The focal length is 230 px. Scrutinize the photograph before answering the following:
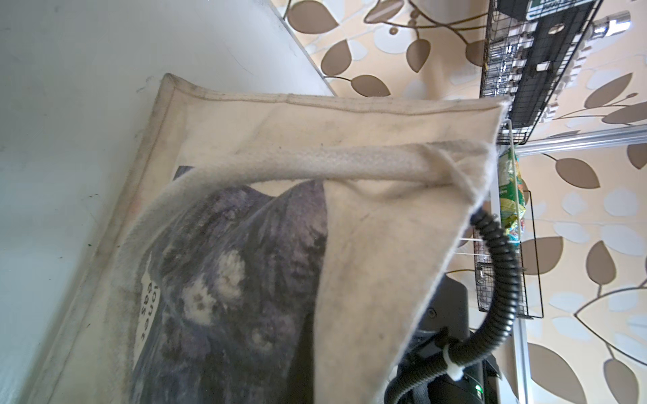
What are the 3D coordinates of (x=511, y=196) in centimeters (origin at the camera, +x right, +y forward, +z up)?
(32.0, 38.2, 0.9)

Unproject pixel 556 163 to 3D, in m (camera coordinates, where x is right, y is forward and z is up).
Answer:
(0.742, 0.713, 0.116)

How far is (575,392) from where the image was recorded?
571 mm

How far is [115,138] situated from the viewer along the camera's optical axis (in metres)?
0.221

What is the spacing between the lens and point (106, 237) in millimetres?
211

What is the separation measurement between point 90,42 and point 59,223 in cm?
15.7

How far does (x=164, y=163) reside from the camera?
0.242m

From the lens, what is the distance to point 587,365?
0.573 m

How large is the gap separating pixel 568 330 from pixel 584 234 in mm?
255

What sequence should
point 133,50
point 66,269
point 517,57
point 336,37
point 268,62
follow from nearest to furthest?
point 66,269 → point 133,50 → point 517,57 → point 268,62 → point 336,37

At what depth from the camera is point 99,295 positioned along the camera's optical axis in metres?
0.203

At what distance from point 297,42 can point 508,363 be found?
3.195ft

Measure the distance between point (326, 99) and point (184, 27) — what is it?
246 millimetres

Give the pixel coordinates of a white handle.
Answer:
[315, 164]

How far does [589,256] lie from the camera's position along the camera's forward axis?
0.625 metres

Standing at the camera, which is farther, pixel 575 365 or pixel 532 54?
pixel 575 365

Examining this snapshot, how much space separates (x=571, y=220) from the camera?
2.170ft

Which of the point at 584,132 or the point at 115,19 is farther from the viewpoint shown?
the point at 584,132
